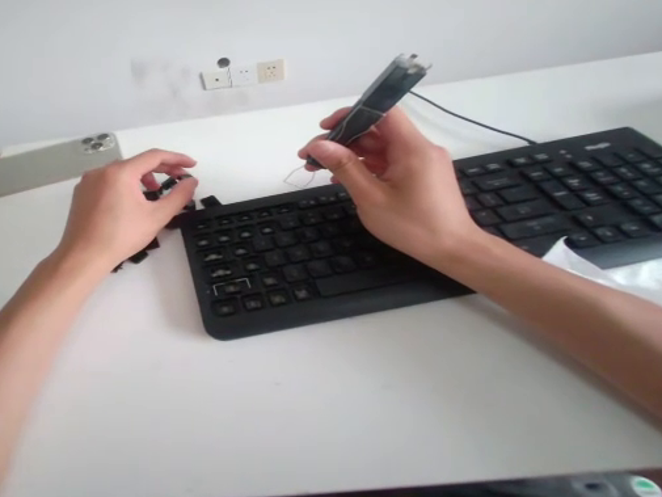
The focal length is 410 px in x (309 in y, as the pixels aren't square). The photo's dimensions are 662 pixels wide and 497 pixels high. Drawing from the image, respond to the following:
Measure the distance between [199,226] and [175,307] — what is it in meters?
0.09

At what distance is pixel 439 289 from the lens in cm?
34.4

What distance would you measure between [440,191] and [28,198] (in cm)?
40.1

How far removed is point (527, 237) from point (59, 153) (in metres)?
0.47

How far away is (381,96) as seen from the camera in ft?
0.81

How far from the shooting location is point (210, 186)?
0.39 meters

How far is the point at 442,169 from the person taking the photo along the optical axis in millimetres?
277

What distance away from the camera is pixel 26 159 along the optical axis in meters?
0.38

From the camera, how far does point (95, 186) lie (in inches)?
10.58

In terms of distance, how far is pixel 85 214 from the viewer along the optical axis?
26.6 cm

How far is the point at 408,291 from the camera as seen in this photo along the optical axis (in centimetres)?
33.8

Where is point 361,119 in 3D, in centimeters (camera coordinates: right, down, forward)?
(2.0, -10.9, 26.0)

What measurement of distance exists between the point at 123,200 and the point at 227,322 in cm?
14.2

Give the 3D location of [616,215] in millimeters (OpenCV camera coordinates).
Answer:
(206, -39, 379)

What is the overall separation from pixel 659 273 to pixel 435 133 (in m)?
0.22

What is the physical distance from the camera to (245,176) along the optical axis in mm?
399

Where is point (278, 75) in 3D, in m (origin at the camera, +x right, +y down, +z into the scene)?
(-0.150, -0.712, 1.183)

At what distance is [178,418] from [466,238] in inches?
9.21
